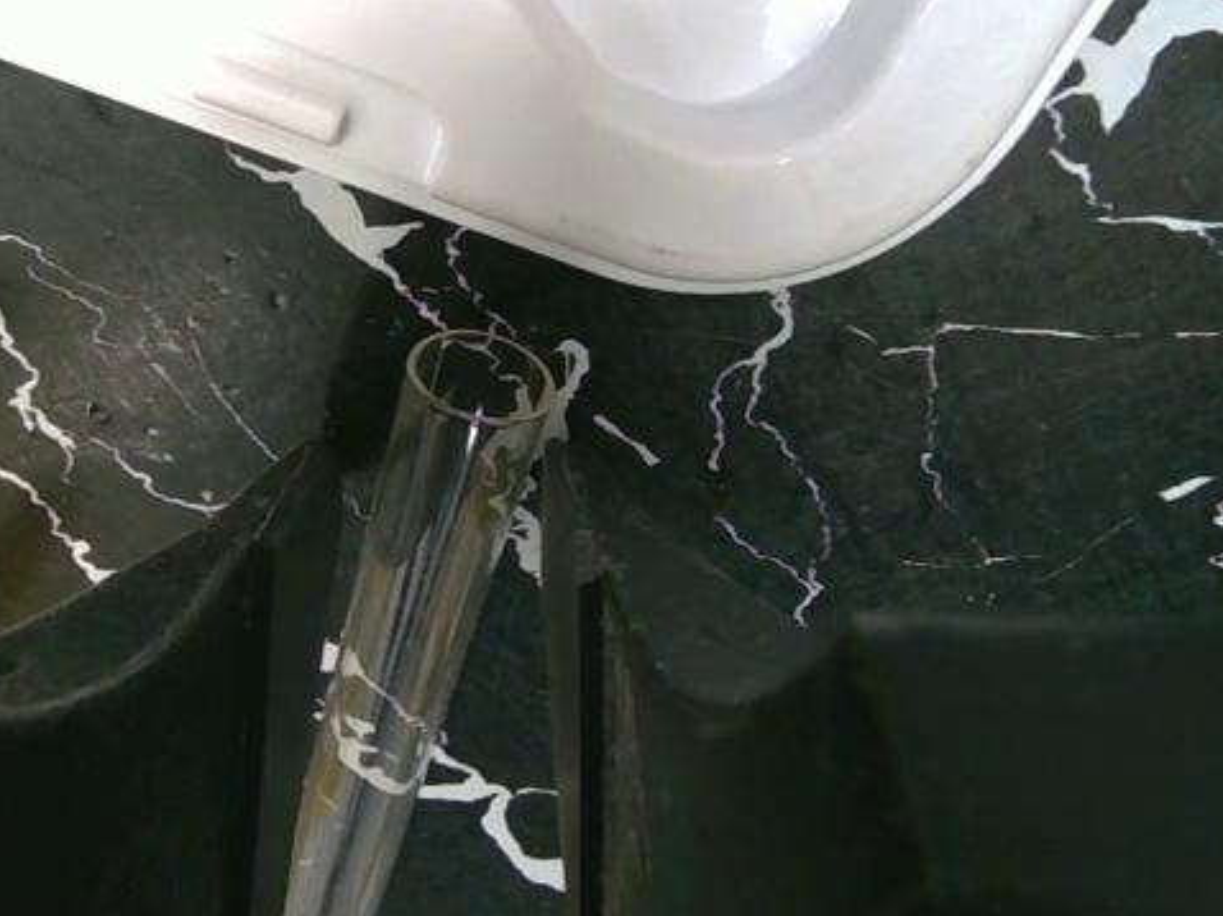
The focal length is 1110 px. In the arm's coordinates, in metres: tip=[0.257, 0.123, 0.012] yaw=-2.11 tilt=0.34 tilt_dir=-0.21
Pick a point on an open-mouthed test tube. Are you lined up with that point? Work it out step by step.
Open-mouthed test tube: at (477, 395)
Spot straight below the gripper: (432, 467)
Offset right in the image: about 0.006 m
Offset up in the image: about 0.013 m
Image right, in the arm's axes = (cos(yaw), sin(yaw)) = (cos(-2.11), sin(-2.11)) = (-0.513, -0.858)
Image up, in the arm's axes = (-sin(yaw), cos(yaw)) = (0.858, -0.513)
Move = offset right * image right + offset up * image up = 0.006 * (-0.513, -0.858) + 0.013 * (0.858, -0.513) = (0.008, -0.012) m
New position = tip + move = (0.257, 0.123) + (0.008, -0.012) = (0.265, 0.111) m
Length of the move = sqrt(0.008^2 + (-0.012)^2) = 0.014 m
Lined up (within 0.02 m)? 0.014 < 0.02, so yes
